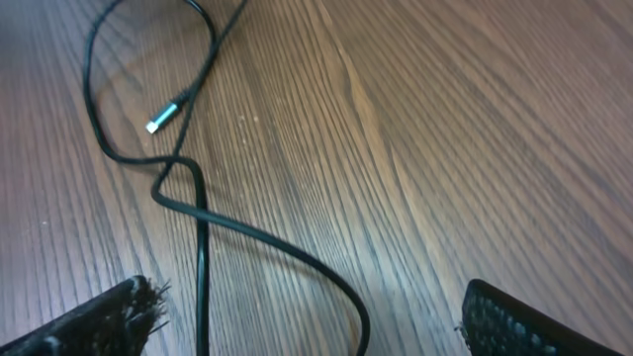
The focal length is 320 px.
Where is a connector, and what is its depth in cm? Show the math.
Position in the image: (170, 110)
Edges: (147, 130), (177, 104)
Apparent size = sqrt((177 - 147)**2 + (130 - 104)**2) = 40 px
True size ~ 2.9 cm
Depth = focal length * true size / apparent size = 320 * 2.9 / 40 = 23.2 cm
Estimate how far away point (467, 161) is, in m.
0.217
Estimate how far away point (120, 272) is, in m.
0.204
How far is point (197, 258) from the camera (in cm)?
20.3
